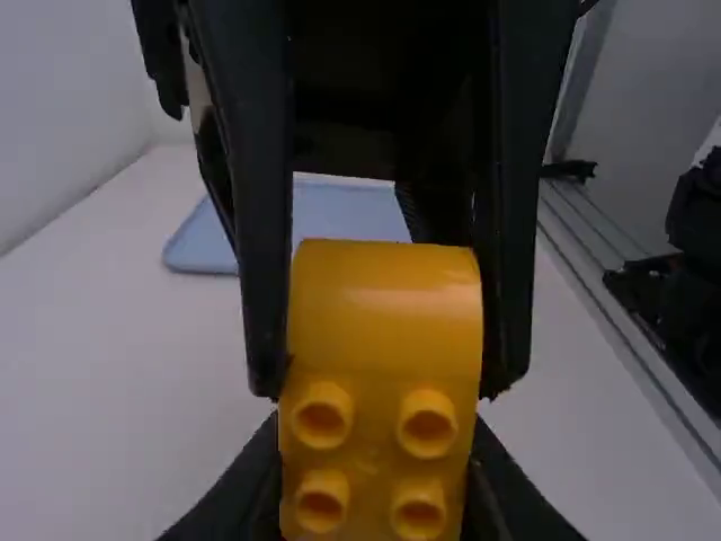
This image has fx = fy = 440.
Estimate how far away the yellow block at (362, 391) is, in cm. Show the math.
True size ≈ 3.1 cm
Opposite edges: (283, 387), (478, 399)
Size in the image = √((478 − 283)² + (399 − 387)²) = 195 px
Depth = focal length × true size / size in the image = 440 × 3.1 / 195 = 7.0 cm
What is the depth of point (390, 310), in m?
0.07
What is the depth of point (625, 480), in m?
0.32
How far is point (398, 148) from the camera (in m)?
0.13
